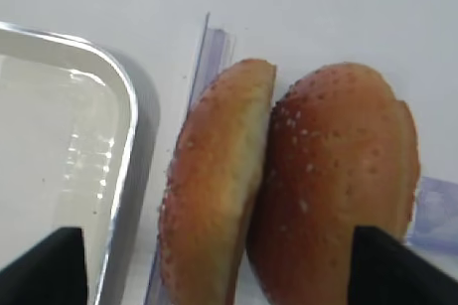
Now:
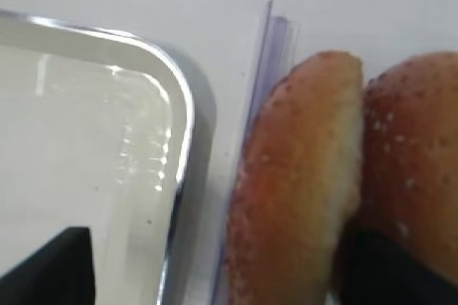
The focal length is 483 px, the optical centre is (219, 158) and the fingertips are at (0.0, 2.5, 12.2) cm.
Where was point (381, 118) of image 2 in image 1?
[292, 116]
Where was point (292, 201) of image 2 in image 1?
[208, 177]
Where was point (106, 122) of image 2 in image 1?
[56, 120]
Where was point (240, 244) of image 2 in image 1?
[168, 218]
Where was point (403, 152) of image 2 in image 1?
[306, 143]
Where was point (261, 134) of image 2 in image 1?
[189, 125]
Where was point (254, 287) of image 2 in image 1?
[178, 254]
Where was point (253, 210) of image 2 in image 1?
[179, 188]
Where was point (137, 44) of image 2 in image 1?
[88, 48]
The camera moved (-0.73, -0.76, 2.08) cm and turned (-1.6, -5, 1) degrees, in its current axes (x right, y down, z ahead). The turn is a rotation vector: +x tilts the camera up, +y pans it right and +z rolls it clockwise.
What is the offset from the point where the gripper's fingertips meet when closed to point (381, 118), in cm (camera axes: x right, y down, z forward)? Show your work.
In image 1: (292, 116)
Lens distortion: small
With the camera's turn undone = (292, 116) rotated by (1.6, 5, -1) degrees = (335, 100)
Parallax in x = 335 - 381 = -46 px
Pixels from centre = 335 - 219 = 116 px
Depth = (focal length * move right - pixels from centre * move ahead) / parallax = (483 * (-0.73) - 116 * 2.08) / (-46) = (-352.59 - 241.28) / (-46) = -593.87 / (-46) = 12.9 cm
Right of the camera = (x - centre x) * depth / focal length = (381 - 219) * 12.9 / 483 = 4.3 cm
Down from the camera = (y - centre y) * depth / focal length = (118 - 158) * 12.9 / 483 = -1.1 cm
Offset = (right, down, depth) - fingertips = (4.3, -1.1, 12.9) - (0.0, 2.5, 12.2) = (4.3, -3.6, 0.7) cm
Between the fingers? no
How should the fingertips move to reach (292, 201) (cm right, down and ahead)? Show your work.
In image 1: (208, 177)
Lens distortion: small
With the camera's turn undone = (208, 177) rotated by (1.6, 5, -1) degrees = (250, 163)
Parallax in x = 250 - 292 = -42 px
Pixels from centre = 250 - 219 = 31 px
Depth = (focal length * move right - pixels from centre * move ahead) / parallax = (483 * (-0.73) - 31 * 2.08) / (-42) = (-352.59 - 64.48) / (-42) = -417.07 / (-42) = 9.9 cm
Right of the camera = (x - centre x) * depth / focal length = (292 - 219) * 9.9 / 483 = 1.5 cm
Down from the camera = (y - centre y) * depth / focal length = (201 - 158) * 9.9 / 483 = 0.9 cm
Offset = (right, down, depth) - fingertips = (1.5, 0.9, 9.9) - (0.0, 2.5, 12.2) = (1.5, -1.6, -2.3) cm
Between the fingers? no
